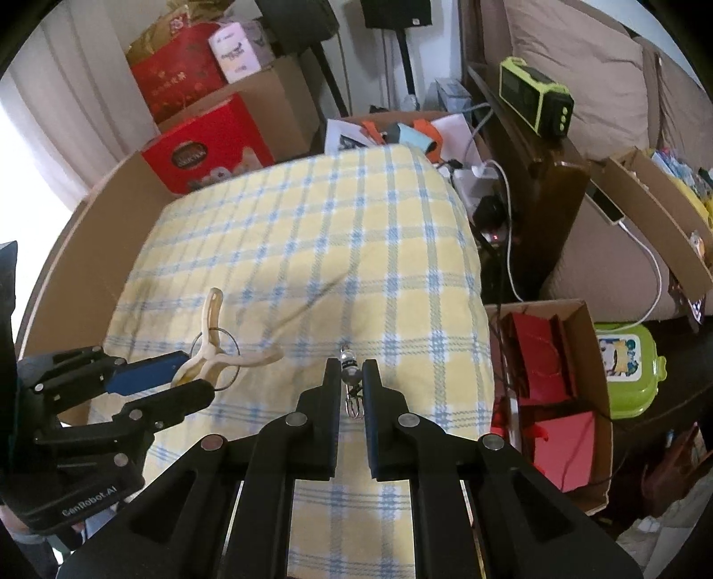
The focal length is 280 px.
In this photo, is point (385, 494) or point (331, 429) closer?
point (331, 429)

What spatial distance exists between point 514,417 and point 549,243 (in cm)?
27.0

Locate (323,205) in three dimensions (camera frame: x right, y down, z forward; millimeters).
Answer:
(-25, -83, 245)

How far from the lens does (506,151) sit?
1.238 ft

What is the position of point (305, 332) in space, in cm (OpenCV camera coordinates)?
(-3.0, 2.5, 18.2)

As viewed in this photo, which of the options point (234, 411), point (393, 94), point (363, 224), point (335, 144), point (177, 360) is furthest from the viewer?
point (393, 94)

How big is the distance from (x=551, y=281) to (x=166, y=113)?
3.080 feet

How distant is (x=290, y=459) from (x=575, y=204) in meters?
0.410

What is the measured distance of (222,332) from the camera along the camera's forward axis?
0.652 feet

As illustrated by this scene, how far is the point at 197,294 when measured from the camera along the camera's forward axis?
22.8 centimetres

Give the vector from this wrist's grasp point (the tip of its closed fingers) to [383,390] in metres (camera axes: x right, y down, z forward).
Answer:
(0.011, -0.002, -0.034)

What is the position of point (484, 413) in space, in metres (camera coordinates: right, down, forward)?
(0.079, 0.070, 0.137)

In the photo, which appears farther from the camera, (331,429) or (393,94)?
(393,94)

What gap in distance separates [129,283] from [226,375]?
0.235 meters

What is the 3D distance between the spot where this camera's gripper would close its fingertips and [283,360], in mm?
65

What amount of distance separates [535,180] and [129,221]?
0.563m

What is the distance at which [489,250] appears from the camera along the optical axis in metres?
0.417

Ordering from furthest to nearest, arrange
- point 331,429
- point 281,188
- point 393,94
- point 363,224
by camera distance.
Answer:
point 393,94
point 281,188
point 363,224
point 331,429

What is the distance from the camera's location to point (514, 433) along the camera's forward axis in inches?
12.49

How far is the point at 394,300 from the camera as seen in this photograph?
179 millimetres

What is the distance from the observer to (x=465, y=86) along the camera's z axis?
62.0 cm

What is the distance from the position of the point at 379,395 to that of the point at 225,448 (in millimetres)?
55

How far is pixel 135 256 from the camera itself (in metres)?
0.296

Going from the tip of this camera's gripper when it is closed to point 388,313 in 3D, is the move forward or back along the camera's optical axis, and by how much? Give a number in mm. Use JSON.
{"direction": "forward", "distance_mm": 46}

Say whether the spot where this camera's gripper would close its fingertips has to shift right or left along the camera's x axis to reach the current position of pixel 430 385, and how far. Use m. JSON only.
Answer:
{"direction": "right", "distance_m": 0.045}

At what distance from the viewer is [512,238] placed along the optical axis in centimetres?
38.2

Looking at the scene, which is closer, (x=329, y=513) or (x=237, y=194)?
(x=329, y=513)
